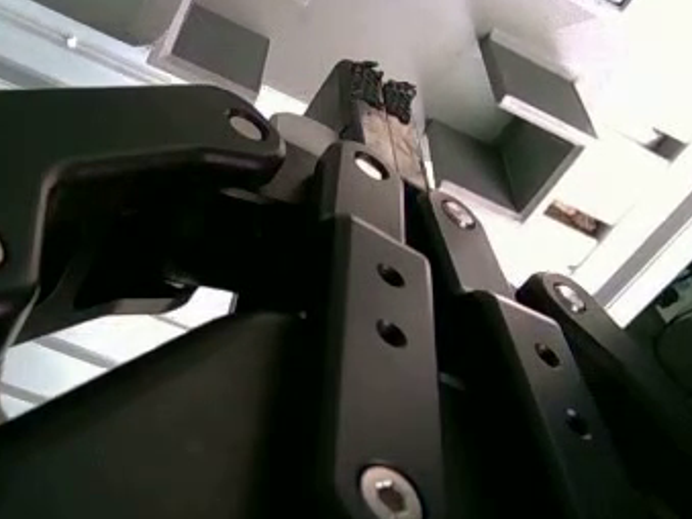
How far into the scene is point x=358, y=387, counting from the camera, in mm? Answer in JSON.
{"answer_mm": 80}
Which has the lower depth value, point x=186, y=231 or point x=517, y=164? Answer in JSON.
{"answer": "point x=186, y=231"}
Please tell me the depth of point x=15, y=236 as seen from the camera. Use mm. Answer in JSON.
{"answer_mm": 76}
